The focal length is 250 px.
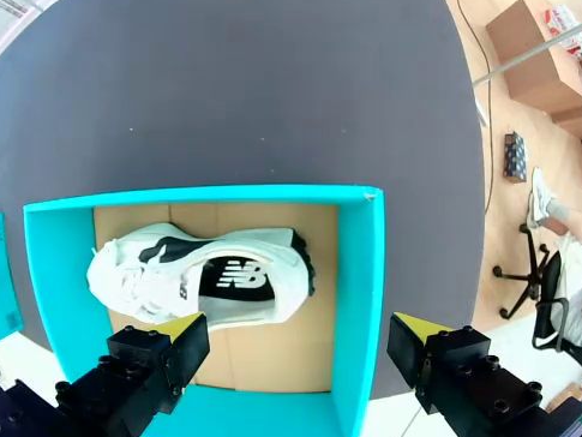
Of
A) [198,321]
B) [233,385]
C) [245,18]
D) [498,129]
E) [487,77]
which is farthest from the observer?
[498,129]

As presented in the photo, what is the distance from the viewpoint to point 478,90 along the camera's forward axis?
1011 mm

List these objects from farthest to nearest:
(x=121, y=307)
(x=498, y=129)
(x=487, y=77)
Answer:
(x=498, y=129)
(x=487, y=77)
(x=121, y=307)

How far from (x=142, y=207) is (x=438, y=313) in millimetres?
451

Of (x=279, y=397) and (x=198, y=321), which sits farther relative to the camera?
(x=279, y=397)

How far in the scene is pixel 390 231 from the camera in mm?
308

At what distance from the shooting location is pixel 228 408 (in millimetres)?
277

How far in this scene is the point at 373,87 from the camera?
294mm

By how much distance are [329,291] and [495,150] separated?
139.1 cm

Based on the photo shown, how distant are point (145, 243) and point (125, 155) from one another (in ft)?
0.480

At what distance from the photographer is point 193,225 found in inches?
11.88

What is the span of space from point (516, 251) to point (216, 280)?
1.660 metres

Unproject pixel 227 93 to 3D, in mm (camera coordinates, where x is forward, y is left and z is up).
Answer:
(294, 84, 163)

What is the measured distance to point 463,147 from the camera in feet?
0.983

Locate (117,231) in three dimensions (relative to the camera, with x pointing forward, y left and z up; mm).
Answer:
(301, 249, -17)

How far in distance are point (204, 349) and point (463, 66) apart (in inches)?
19.19

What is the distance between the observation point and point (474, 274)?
31.4 cm

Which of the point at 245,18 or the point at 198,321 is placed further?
the point at 245,18

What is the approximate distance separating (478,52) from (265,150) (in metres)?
1.661

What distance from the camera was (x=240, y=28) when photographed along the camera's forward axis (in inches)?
11.28

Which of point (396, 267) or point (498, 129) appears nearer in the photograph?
point (396, 267)

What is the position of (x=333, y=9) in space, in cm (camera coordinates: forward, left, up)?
(28.4, -6.0, 31.7)

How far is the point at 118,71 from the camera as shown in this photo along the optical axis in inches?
11.39
